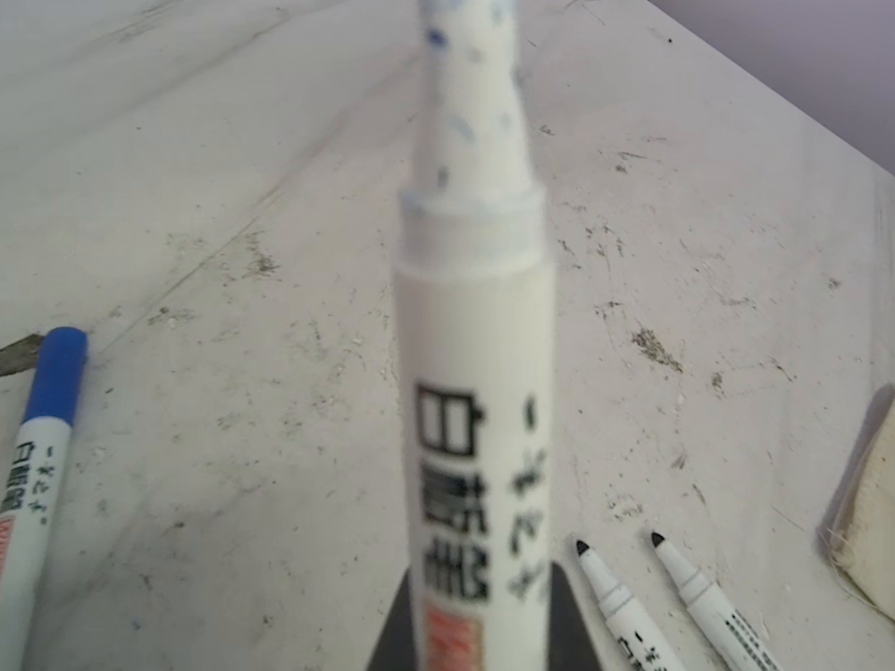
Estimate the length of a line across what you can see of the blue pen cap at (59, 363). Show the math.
Real size ≈ 3.1 cm
Edge pixels: (49, 416), (67, 327)
Size in the image = √((67 - 49)² + (416 - 327)²) = 91 px
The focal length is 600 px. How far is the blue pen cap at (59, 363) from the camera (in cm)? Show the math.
Distance = focal length × real size / size in the image = 600 × 3.1 / 91 = 20.4 cm
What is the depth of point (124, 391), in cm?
21.5
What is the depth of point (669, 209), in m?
0.38
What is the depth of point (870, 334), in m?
0.34
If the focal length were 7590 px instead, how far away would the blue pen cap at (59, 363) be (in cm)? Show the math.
Distance = focal length × real size / size in the image = 7590 × 3.1 / 91 = 258.6 cm
